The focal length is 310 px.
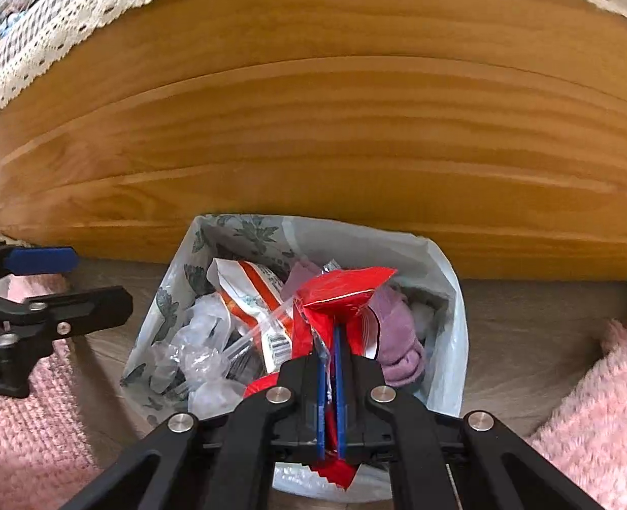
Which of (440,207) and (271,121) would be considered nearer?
(271,121)

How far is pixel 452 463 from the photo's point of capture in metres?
0.06

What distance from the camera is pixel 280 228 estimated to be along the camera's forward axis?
0.27 m

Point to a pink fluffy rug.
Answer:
(613, 405)

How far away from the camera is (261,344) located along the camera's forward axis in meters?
0.25

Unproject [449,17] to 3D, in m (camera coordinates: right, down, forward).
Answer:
(0.061, -0.112, 0.104)

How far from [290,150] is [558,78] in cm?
18.0

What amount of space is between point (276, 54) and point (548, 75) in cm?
14.9

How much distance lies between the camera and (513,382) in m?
0.32

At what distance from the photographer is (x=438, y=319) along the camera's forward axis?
237 mm

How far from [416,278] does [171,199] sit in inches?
9.35

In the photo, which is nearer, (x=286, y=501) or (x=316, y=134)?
(x=316, y=134)

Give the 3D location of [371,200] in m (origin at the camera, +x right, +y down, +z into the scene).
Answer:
(0.046, -0.044, 0.244)

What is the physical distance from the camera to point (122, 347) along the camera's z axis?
1.533ft

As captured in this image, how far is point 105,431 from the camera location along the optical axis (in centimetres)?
39.9

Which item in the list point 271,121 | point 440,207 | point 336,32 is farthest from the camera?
point 440,207

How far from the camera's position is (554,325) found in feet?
1.11

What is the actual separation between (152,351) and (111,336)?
0.31m
